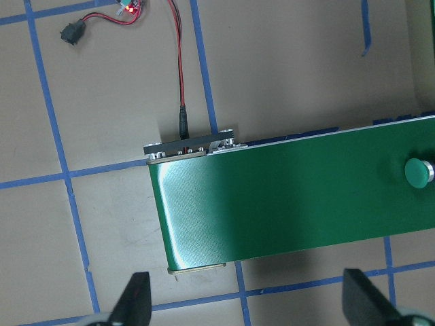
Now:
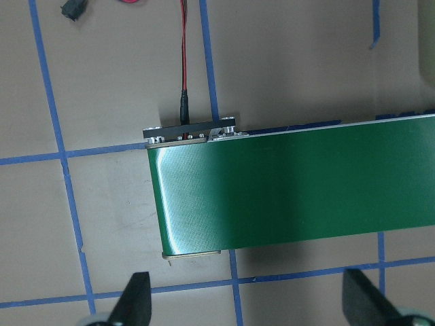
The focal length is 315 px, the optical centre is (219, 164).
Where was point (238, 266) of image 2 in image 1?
[245, 279]
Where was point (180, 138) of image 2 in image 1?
[180, 153]
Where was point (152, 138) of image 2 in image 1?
[153, 154]
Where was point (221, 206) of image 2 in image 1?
[224, 218]
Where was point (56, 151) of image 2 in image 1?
[60, 171]
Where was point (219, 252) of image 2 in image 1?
[224, 265]
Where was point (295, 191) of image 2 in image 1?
[297, 200]
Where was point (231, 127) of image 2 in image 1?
[230, 139]
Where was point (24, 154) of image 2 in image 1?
[29, 176]
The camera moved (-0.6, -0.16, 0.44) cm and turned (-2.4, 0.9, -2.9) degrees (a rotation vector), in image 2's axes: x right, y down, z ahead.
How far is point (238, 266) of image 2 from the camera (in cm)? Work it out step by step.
Match in image 1: (245, 279)
Lens distortion: small
Without the rotation = (245, 279) rotated by (2.4, -0.9, 2.9) degrees = (234, 265)
Shift in x = 234 - 238 = -4 px, too small to triangulate
Depth ≈ 51.1 cm
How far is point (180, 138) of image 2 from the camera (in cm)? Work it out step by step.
Match in image 1: (180, 153)
Lens distortion: small
Without the rotation = (180, 153) rotated by (2.4, -0.9, 2.9) degrees = (176, 138)
Shift in x = 176 - 180 = -4 px, too small to triangulate
Depth ≈ 41.2 cm
